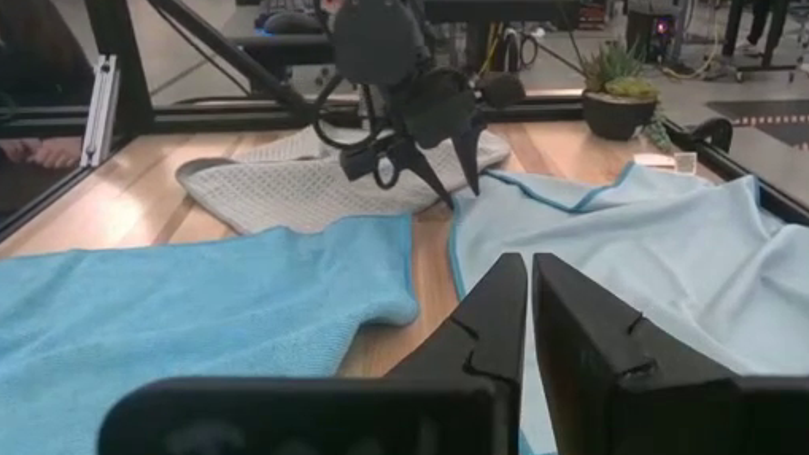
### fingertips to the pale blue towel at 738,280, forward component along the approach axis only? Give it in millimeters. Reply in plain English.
In the pointing direction, the distance still to close between the jaws and the pale blue towel at 738,280 is 260 millimeters.

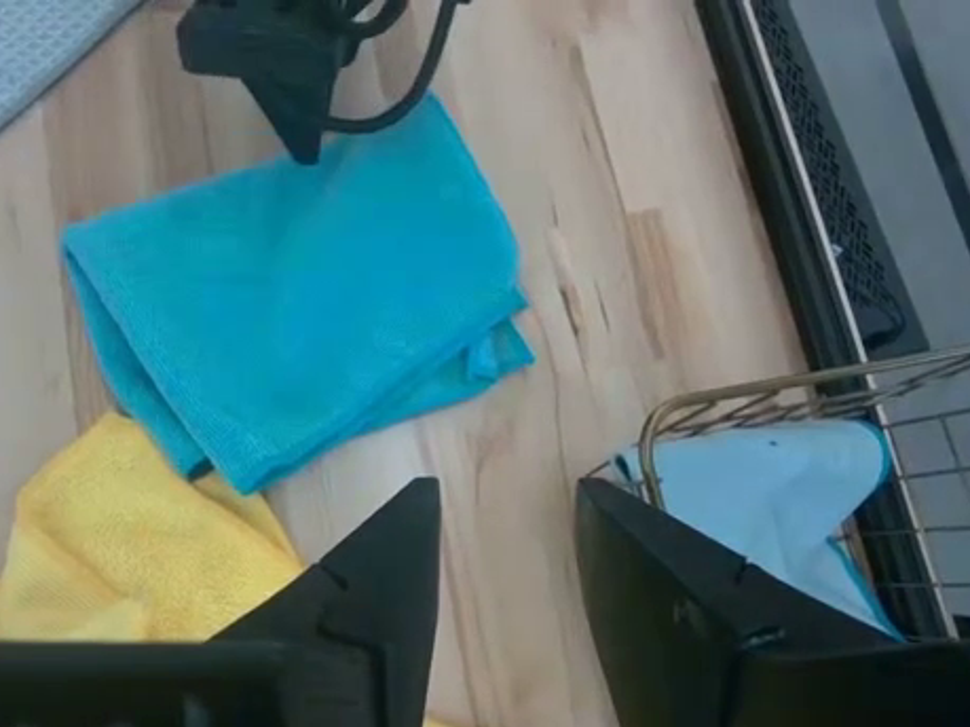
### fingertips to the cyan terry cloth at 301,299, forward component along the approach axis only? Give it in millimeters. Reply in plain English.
In the pointing direction, the distance still to close between the jaws and the cyan terry cloth at 301,299 is 227 millimeters.

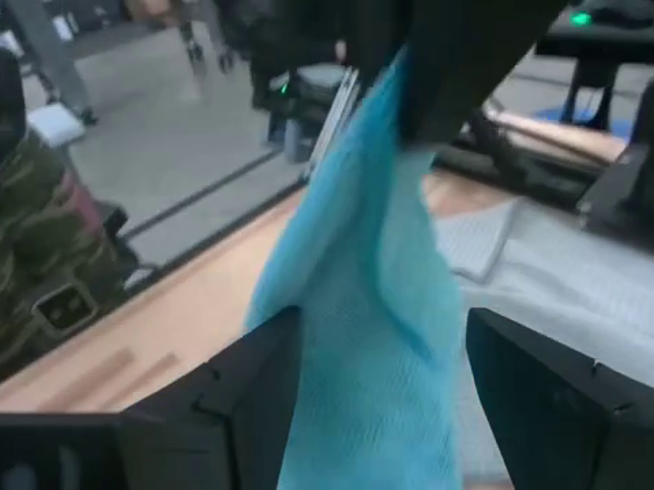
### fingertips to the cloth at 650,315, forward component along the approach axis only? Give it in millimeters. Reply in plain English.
In the pointing direction, the distance still to close between the jaws and the cloth at 650,315 is 212 millimeters.

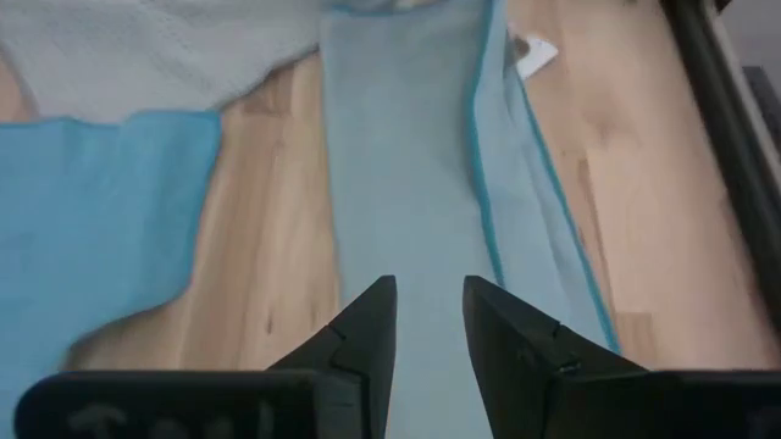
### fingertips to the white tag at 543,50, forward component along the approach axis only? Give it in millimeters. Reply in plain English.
In the pointing direction, the distance still to close between the jaws and the white tag at 543,50 is 264 millimeters.

